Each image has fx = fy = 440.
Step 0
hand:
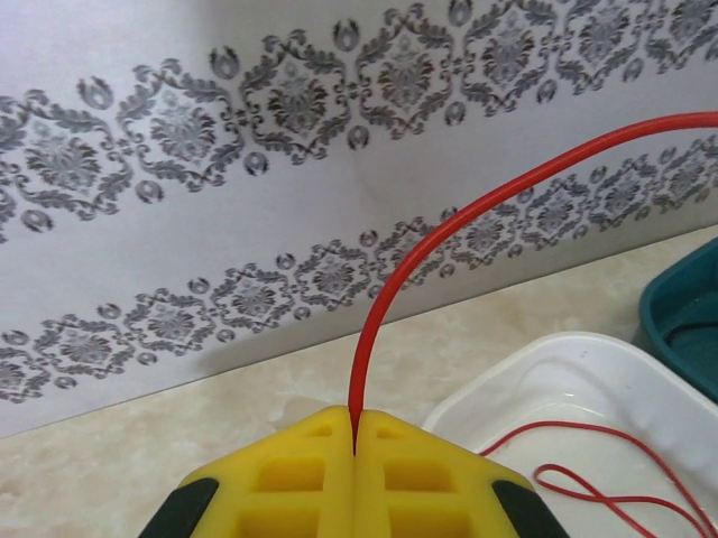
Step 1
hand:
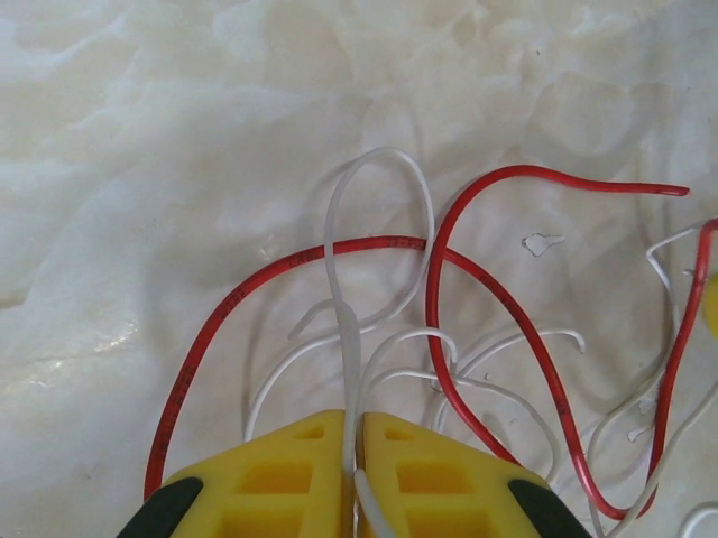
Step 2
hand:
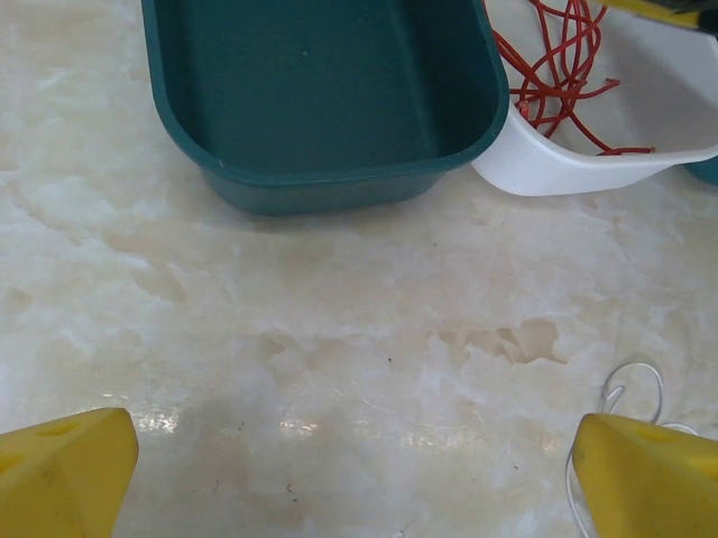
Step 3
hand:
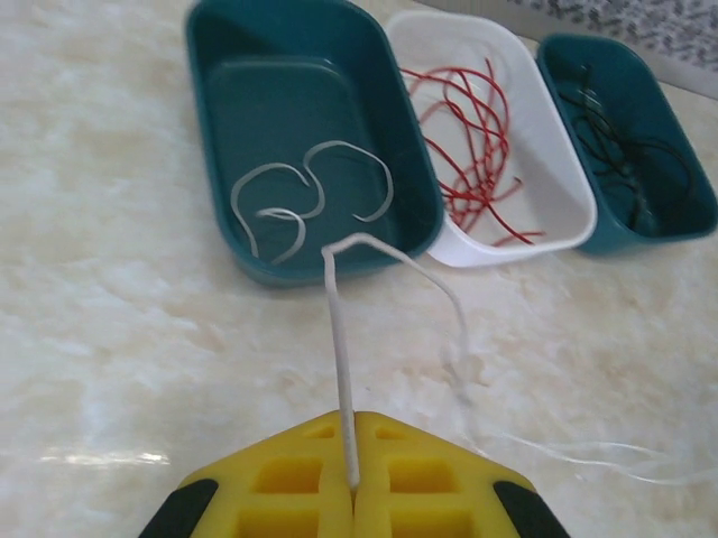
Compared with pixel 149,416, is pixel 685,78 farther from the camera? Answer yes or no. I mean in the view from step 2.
yes
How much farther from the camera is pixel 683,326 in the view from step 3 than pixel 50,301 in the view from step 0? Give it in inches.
7.5
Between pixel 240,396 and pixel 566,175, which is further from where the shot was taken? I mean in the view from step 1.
pixel 566,175
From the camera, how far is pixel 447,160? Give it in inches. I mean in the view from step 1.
4.9
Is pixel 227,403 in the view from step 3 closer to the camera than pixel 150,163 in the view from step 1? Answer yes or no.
no
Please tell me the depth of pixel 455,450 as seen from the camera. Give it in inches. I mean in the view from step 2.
9.0
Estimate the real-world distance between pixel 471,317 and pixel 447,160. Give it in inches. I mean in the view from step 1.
1.8
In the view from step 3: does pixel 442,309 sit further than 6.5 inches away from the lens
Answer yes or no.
yes
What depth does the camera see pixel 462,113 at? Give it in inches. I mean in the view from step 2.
9.6
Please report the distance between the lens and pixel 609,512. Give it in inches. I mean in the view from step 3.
14.1
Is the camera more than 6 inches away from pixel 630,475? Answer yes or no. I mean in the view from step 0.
yes
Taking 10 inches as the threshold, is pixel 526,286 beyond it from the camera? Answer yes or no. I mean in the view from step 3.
yes
